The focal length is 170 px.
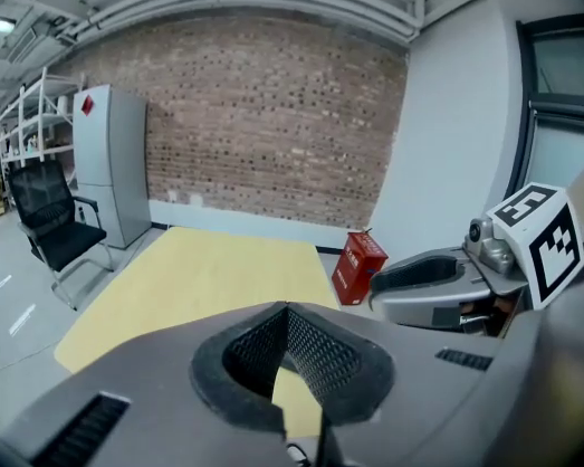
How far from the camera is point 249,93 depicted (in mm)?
1188

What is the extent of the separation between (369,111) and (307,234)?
1450mm

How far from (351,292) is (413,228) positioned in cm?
73.7

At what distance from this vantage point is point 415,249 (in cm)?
119.3

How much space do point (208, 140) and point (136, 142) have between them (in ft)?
2.436

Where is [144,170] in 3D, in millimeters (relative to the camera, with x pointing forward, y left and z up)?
(1370, 1585, 654)

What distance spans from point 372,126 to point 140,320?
2013 millimetres

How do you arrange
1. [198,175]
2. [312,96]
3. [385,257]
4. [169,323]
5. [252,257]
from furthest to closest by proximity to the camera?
[198,175]
[312,96]
[385,257]
[252,257]
[169,323]

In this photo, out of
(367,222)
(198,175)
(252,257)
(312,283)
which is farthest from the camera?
(367,222)

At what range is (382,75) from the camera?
1.135 meters

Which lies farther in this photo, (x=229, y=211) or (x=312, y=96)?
(x=229, y=211)

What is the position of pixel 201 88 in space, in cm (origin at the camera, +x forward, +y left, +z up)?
(110.6, 82.8, 132.1)

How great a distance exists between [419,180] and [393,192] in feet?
1.117

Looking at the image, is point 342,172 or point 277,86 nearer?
point 277,86

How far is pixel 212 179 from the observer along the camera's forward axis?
60.86 inches

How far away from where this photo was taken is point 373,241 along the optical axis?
127.6 cm

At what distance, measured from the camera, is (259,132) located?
1373 mm

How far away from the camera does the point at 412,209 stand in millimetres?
1263

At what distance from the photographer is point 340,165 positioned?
1.577 m

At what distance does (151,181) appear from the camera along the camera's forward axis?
147.3 centimetres

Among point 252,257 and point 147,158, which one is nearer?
point 252,257

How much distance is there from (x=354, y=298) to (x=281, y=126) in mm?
1651

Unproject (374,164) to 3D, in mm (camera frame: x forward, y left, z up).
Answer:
(1583, -872, 707)
